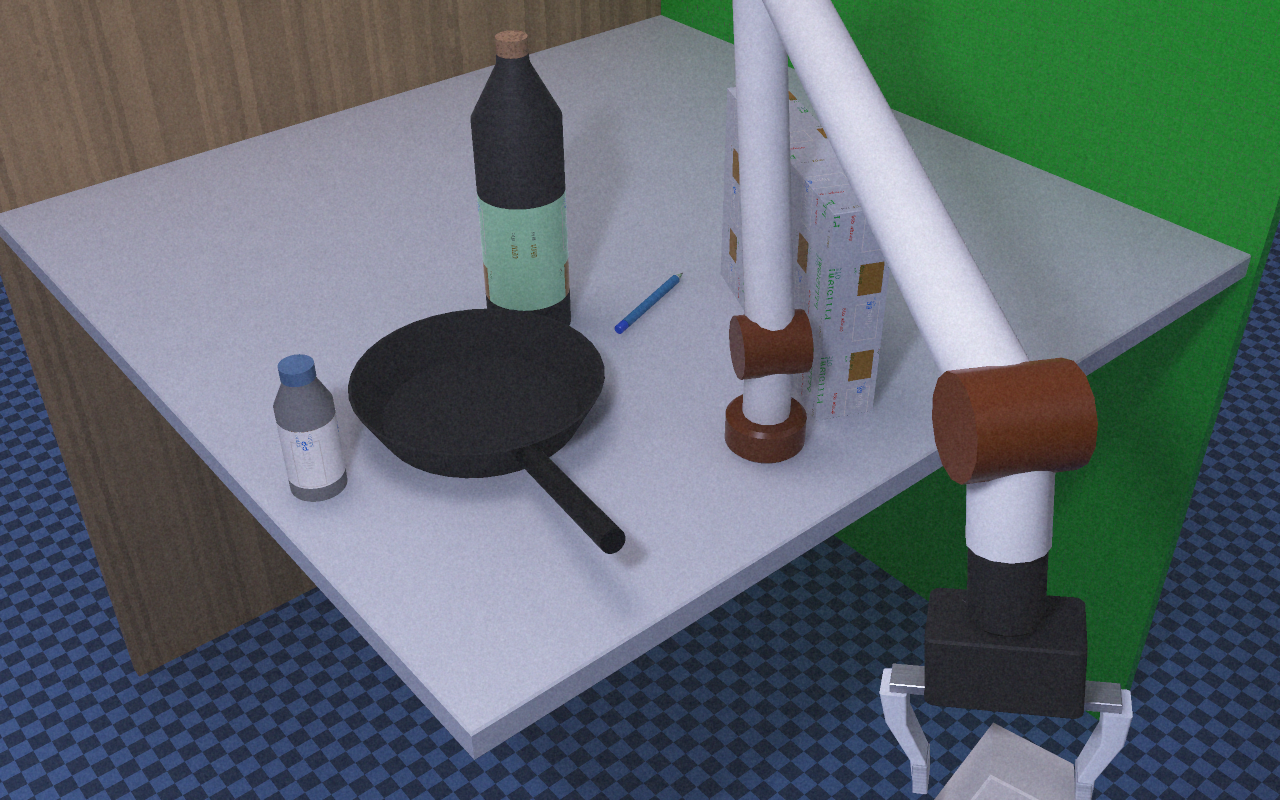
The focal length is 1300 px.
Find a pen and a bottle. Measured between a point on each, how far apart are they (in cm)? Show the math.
Pen: at (647, 303), depth ~ 139.6 cm
Bottle: at (521, 186), depth ~ 124.6 cm
Difference across the image ~ 15.8 cm
Depth difference = 139.6 - 124.6 = 15.0 cm
Distance = sqrt(difference across the image**2 + depth difference**2) = sqrt(15.8**2 + 15.0**2) = 21.8 cm
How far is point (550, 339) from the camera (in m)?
1.305
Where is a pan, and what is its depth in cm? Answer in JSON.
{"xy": [486, 400], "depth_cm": 126.4}
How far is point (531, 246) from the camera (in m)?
1.286
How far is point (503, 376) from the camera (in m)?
1.296
